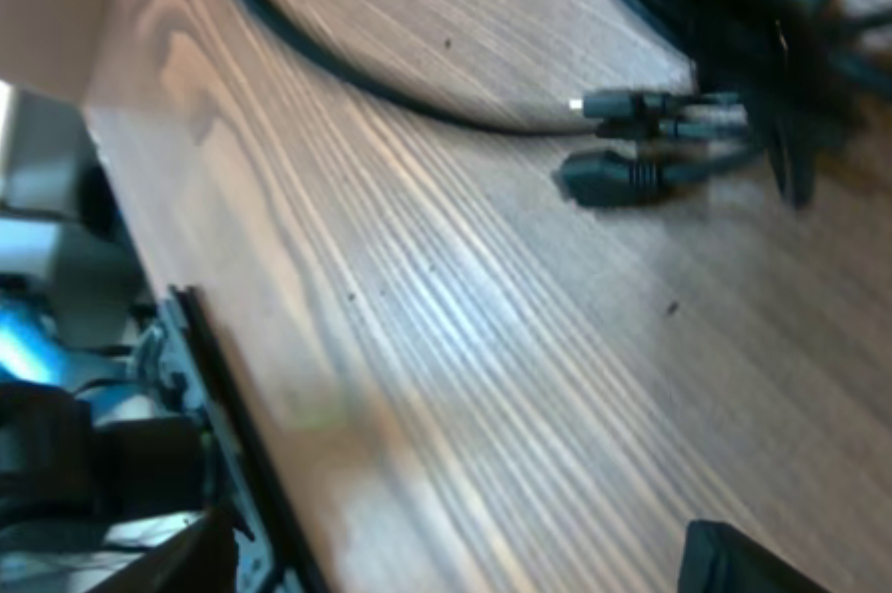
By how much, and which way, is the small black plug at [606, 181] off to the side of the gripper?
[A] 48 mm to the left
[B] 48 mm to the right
B
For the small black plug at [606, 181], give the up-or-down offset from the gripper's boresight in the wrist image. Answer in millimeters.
18 mm up
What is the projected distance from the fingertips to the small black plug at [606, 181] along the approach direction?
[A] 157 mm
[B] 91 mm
A
